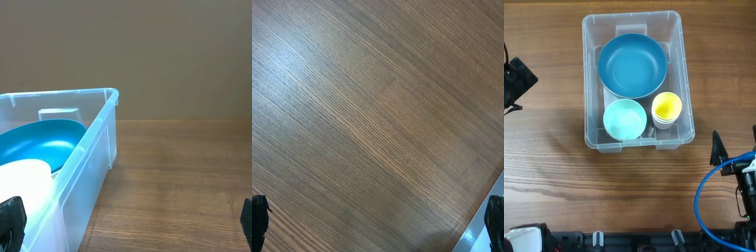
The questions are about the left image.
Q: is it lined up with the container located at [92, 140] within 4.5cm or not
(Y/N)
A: N.
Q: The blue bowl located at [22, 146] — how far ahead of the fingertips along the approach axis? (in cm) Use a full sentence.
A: Moving straight along its axis, the tool tip reaches the level of the blue bowl located at [22, 146] after 32.0cm.
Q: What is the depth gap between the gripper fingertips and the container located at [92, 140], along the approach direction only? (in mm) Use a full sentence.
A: Measured along the approach axis, the fingertips are short of the container located at [92, 140] by 160mm.
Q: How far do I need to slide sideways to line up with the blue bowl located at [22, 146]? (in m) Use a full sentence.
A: The lateral move that lines the hand up with the blue bowl located at [22, 146] is 0.235m left.
